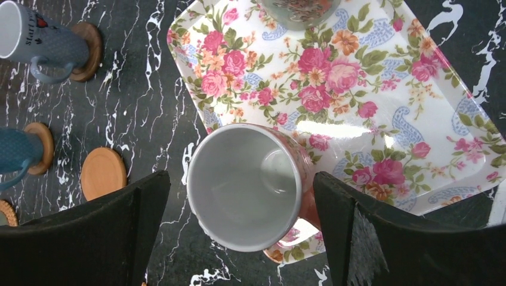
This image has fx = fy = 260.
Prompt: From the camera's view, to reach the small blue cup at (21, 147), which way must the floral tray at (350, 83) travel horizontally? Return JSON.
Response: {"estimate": "left"}

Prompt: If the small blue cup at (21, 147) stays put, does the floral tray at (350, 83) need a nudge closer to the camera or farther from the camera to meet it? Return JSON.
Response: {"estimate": "farther"}

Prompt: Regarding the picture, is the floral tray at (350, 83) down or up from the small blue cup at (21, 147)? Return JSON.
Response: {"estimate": "up"}

